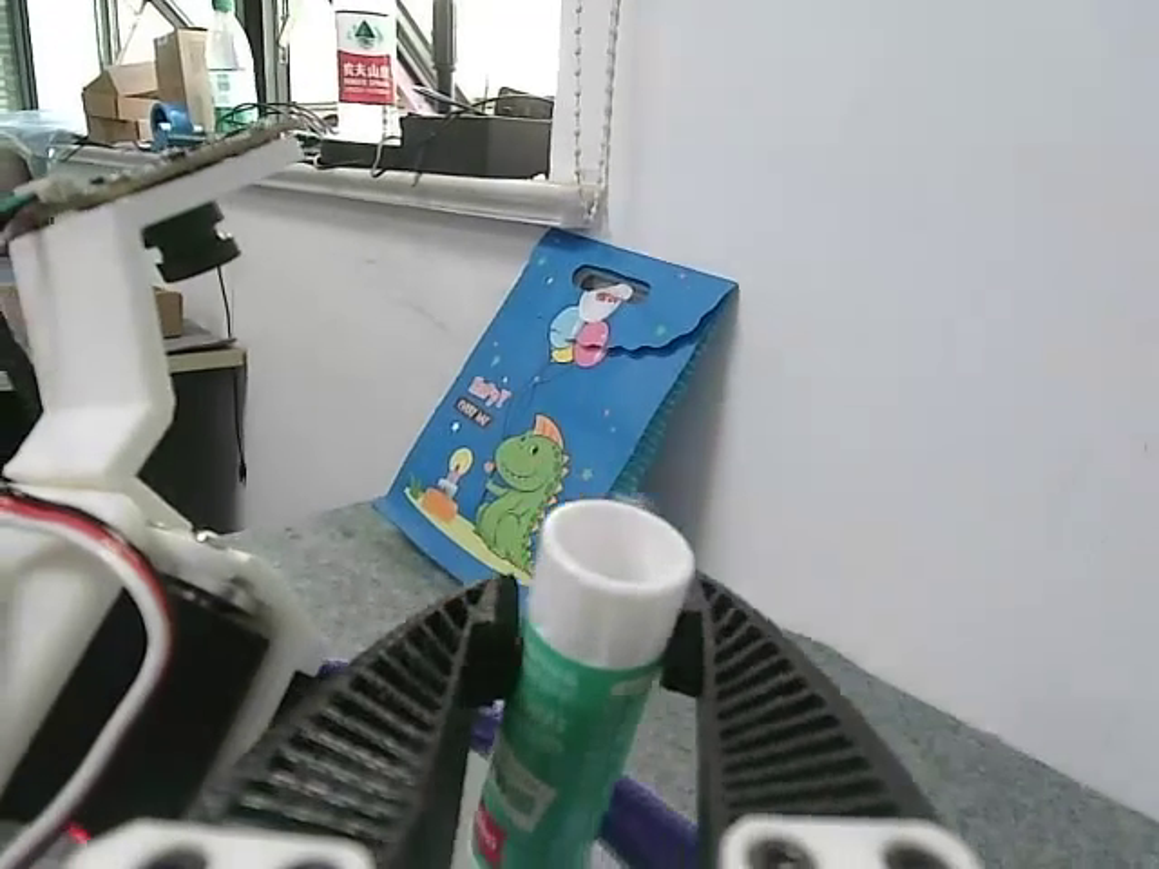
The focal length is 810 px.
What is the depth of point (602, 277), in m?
0.583
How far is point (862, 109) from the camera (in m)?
0.455
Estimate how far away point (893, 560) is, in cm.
48.6
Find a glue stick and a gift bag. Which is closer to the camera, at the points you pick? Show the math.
Glue stick: at (584, 696), depth ≈ 11.0 cm
Gift bag: at (564, 424), depth ≈ 55.6 cm
Compare the depths: 11.0 < 55.6
Closer to the camera: glue stick
